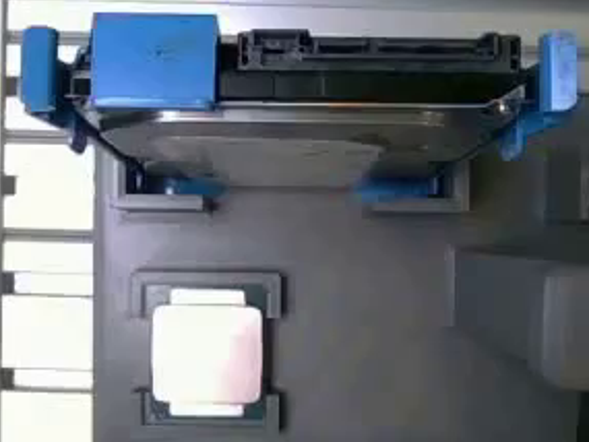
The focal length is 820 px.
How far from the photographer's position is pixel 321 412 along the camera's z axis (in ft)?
1.059

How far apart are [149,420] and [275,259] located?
0.080 metres

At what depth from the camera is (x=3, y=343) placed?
1.080ft

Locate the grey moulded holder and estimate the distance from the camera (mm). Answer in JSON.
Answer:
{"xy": [428, 428], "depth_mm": 323}

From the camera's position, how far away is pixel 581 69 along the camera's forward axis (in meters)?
0.336

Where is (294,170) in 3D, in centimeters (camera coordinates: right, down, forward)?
(0.0, -1.6, 26.5)

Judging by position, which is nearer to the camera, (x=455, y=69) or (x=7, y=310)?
(x=455, y=69)

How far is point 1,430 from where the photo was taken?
1.080ft

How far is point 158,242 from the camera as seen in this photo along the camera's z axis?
323 millimetres

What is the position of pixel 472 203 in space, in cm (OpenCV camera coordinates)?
(7.0, -0.7, 32.6)

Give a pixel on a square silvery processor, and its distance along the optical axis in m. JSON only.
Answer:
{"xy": [209, 350], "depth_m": 0.309}

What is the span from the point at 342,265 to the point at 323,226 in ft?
0.057

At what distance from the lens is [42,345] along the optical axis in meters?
0.329

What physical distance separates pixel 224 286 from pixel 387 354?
71 millimetres

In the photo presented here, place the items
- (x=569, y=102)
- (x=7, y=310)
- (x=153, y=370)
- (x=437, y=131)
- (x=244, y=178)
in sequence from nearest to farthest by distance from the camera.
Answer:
(x=569, y=102) < (x=437, y=131) < (x=244, y=178) < (x=153, y=370) < (x=7, y=310)

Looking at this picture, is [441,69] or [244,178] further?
[244,178]

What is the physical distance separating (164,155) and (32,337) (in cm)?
13.5

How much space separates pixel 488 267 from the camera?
0.269 metres

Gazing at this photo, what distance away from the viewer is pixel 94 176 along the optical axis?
326mm
